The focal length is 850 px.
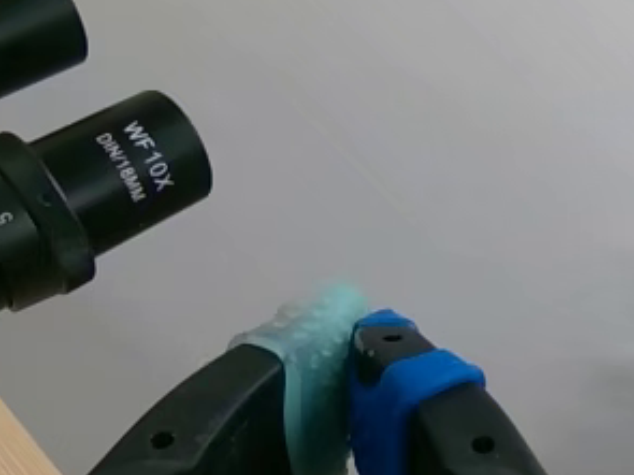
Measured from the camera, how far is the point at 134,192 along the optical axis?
204 mm

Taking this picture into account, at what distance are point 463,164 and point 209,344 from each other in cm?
42.3

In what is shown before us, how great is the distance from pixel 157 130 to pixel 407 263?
907 millimetres

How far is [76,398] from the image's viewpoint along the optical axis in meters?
1.202

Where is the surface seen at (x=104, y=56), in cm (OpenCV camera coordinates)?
(-22.6, -19.3, 96.9)

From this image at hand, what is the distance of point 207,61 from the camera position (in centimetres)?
96.9

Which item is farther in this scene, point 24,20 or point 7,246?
point 24,20

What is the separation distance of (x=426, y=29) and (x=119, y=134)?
78.5 cm

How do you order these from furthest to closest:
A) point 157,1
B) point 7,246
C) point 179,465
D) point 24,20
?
point 157,1, point 24,20, point 7,246, point 179,465

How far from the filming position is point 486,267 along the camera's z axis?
3.610 ft

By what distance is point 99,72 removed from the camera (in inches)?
38.51

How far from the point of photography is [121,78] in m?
0.980

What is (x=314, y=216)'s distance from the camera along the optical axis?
1066mm

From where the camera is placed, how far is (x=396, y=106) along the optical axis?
0.991m

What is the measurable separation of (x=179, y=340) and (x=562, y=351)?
53.4 centimetres

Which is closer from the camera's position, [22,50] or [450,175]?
[22,50]

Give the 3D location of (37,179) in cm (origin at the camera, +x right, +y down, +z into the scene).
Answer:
(-6.0, -1.2, 19.3)

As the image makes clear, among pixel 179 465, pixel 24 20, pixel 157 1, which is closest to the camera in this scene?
pixel 179 465

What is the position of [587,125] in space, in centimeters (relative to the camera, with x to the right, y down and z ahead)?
(32.4, -13.5, 99.4)

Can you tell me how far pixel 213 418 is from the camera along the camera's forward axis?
0.310 feet

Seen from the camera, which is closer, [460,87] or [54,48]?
[54,48]

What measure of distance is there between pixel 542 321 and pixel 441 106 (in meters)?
0.351
